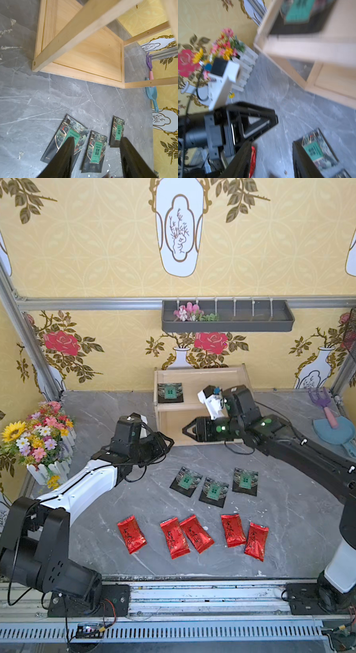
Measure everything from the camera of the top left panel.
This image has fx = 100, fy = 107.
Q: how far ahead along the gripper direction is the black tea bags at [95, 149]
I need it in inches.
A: 4.5 in
